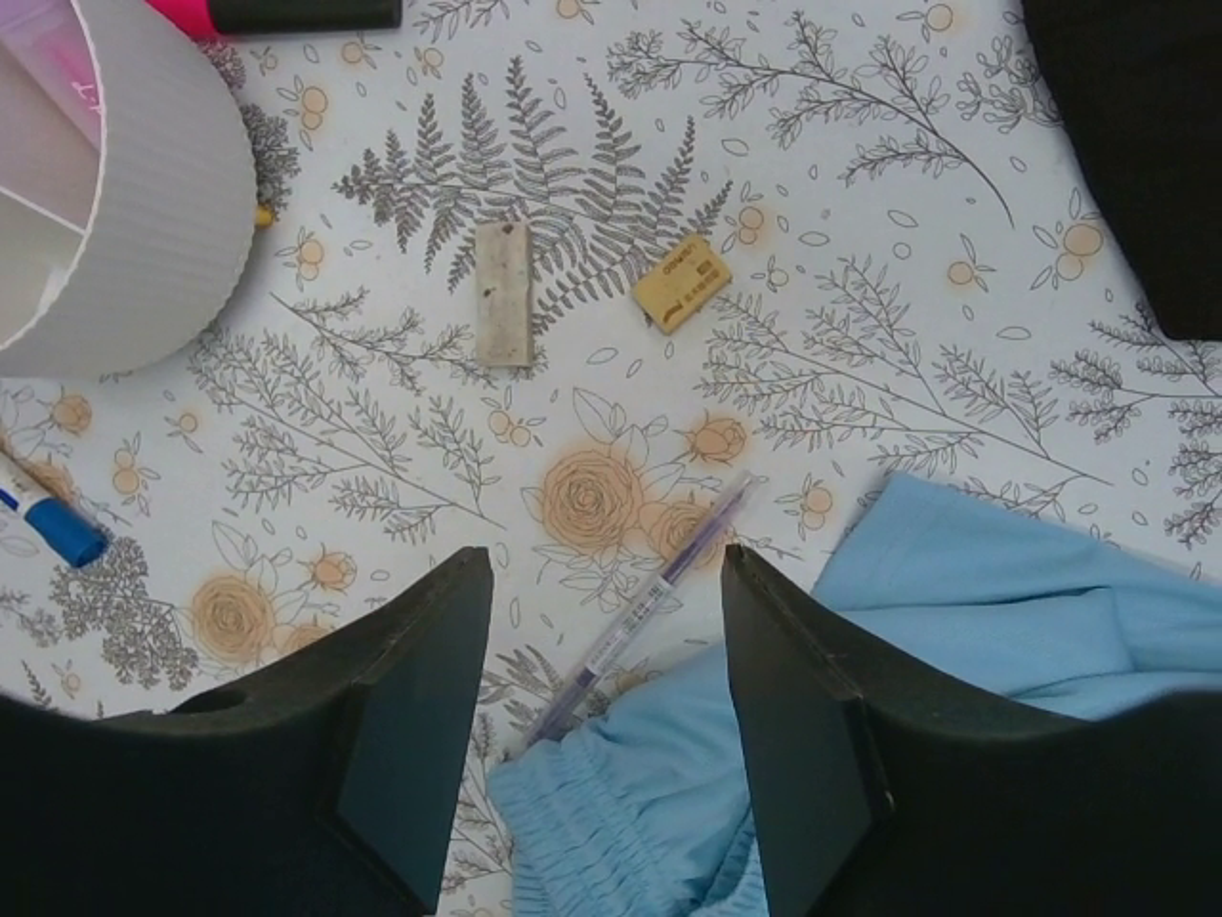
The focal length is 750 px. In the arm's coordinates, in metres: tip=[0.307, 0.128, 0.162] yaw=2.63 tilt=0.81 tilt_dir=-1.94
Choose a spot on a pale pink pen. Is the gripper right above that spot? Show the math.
Pale pink pen: at (52, 42)
Going straight down, the gripper lands at: (666, 487)
Gap right in the picture ~ -0.178 m
Gap up in the picture ~ 0.140 m
Picture right, in the arm's axes = (cos(yaw), sin(yaw)) = (cos(2.63), sin(2.63)) = (-0.872, 0.490)
Picture up, in the arm's axes = (-sin(yaw), cos(yaw)) = (-0.490, -0.872)
Move = gap right * picture right + gap up * picture up = -0.178 * (-0.872, 0.490) + 0.140 * (-0.490, -0.872) = (0.087, -0.209) m
Target = tip + move = (0.307, 0.128) + (0.087, -0.209) = (0.394, -0.081) m
Length of the move = sqrt(0.087**2 + (-0.209)**2) = 0.226 m
Lined up (within 0.02 m)? 0.226 >= 0.02, so no
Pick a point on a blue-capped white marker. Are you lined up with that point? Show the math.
Blue-capped white marker: at (65, 530)
Going straight down, the gripper lands at: (666, 487)
Gap right in the picture ~ -0.262 m
Gap up in the picture ~ -0.023 m
Picture right, in the arm's axes = (cos(yaw), sin(yaw)) = (cos(2.63), sin(2.63)) = (-0.872, 0.490)
Picture up, in the arm's axes = (-sin(yaw), cos(yaw)) = (-0.490, -0.872)
Move = gap right * picture right + gap up * picture up = -0.262 * (-0.872, 0.490) + (-0.023) * (-0.490, -0.872) = (0.240, -0.108) m
Target = tip + move = (0.307, 0.128) + (0.240, -0.108) = (0.547, 0.020) m
Length of the move = sqrt(0.240**2 + (-0.108)**2) = 0.263 m
Lined up (within 0.02 m)? 0.263 >= 0.02, so no
